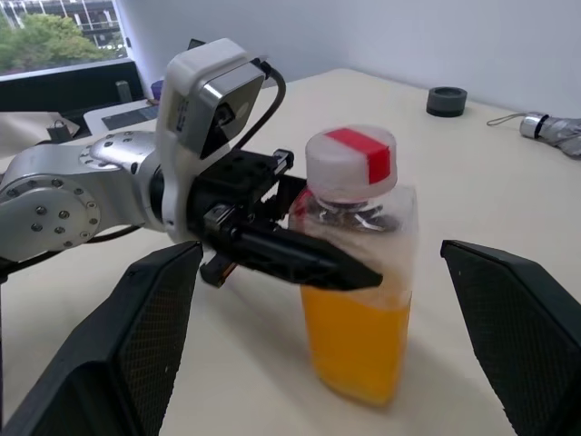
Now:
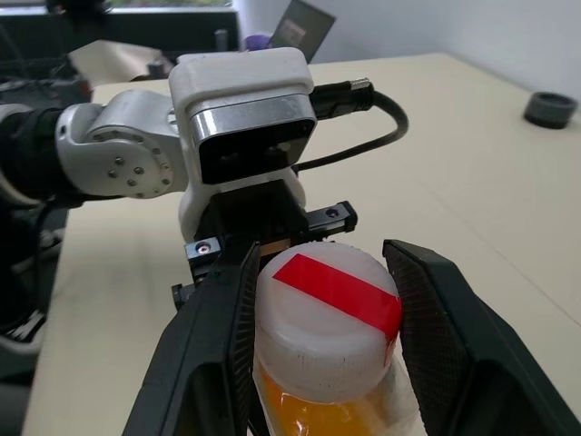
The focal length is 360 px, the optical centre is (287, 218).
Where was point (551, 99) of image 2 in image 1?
[445, 92]
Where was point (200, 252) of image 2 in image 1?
moved
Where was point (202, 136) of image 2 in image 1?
moved
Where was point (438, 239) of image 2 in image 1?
hidden
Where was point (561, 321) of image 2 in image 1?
hidden
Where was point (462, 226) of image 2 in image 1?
hidden
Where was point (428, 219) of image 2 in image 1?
hidden
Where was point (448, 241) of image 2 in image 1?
hidden
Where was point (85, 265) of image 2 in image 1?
[23, 353]
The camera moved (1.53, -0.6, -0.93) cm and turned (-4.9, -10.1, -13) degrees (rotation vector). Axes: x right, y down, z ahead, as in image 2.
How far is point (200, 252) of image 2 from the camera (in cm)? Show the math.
Match in image 1: it moved, so can't triangulate
Depth by eye ≈ 14.6 cm
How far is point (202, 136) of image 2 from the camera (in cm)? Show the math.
Match in image 1: it moved, so can't triangulate
Depth by eye ≈ 11.0 cm
